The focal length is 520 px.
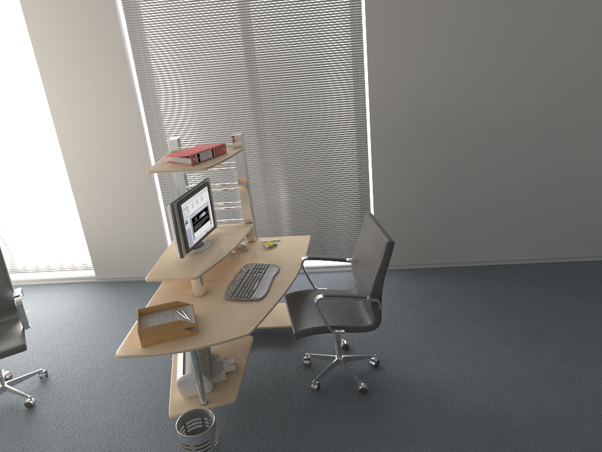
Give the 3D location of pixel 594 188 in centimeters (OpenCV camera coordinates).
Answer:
(253, -33, 449)

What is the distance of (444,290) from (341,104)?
182 cm

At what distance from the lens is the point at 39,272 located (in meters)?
5.46

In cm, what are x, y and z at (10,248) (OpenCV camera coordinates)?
(-294, 23, 528)

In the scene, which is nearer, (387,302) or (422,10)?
(422,10)

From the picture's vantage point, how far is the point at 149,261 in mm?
5132

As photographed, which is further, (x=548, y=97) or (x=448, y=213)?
(x=448, y=213)

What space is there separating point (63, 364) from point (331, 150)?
2789 mm

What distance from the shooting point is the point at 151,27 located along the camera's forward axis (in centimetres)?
434

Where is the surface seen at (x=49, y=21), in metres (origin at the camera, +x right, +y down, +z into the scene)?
(-2.08, -1.69, 4.32)

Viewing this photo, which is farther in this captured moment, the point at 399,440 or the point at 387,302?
the point at 387,302

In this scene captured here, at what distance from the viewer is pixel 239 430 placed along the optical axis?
3.20 meters

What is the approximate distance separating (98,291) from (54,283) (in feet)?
1.93

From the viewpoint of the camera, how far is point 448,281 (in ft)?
15.2

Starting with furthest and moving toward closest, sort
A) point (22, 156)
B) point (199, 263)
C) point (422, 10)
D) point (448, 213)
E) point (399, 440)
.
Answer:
1. point (22, 156)
2. point (448, 213)
3. point (422, 10)
4. point (199, 263)
5. point (399, 440)

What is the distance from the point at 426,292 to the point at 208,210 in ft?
6.67

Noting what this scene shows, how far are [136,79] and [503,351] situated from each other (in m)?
3.69

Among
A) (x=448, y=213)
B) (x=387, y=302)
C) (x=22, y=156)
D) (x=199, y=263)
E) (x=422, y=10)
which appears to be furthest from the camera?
(x=22, y=156)

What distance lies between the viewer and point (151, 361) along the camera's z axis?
3.94 m

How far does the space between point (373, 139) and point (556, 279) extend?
198 centimetres

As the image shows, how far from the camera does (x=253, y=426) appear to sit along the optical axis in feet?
10.6

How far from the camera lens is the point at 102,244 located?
510 centimetres

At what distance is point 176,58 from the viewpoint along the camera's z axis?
4.42m
